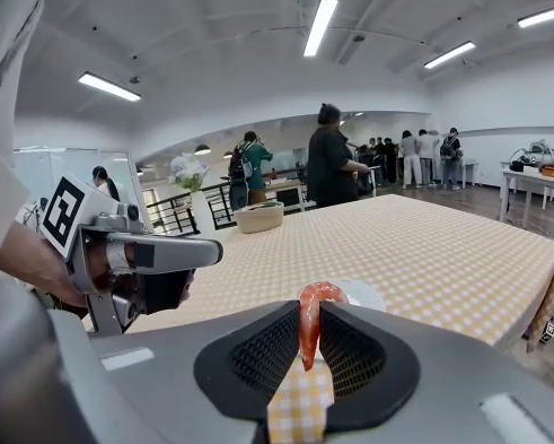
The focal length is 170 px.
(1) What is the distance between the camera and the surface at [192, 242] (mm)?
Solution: It's roughly 152 mm from the lens.
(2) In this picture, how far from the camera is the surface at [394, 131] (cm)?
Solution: That's 453.3 cm.
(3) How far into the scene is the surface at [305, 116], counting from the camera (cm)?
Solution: Estimated at 328.5 cm.
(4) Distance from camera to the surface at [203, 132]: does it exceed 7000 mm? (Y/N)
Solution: N.
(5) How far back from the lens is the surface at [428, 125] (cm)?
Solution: Roughly 332.2 cm from the viewpoint.
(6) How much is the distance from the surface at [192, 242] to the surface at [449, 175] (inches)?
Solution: That's roughly 201.3 in.
